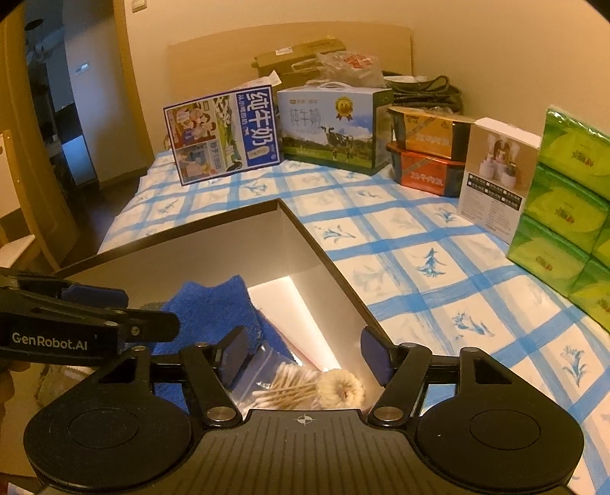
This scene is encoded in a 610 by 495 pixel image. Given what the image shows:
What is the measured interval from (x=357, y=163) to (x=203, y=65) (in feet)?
3.52

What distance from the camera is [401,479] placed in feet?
0.12

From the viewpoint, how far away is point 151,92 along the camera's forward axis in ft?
3.80

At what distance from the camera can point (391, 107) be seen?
52.8cm

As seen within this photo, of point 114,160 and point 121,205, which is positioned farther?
point 114,160

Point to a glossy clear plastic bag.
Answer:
(270, 374)

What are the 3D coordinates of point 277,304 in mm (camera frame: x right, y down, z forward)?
(-33, 53, 348)

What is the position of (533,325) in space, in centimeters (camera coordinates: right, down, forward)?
(29.6, 8.2, 27.3)

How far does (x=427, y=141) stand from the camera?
1.645 ft

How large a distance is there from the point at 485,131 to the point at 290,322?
0.42 m

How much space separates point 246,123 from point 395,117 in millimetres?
369

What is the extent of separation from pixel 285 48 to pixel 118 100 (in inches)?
73.78

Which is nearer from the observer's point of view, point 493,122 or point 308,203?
point 493,122

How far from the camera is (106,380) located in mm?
64

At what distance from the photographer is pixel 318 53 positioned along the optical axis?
1.02m

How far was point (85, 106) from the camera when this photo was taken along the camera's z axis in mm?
1818

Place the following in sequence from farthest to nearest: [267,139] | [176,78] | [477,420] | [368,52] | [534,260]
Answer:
[368,52], [176,78], [267,139], [534,260], [477,420]

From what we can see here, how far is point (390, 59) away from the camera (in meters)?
1.26
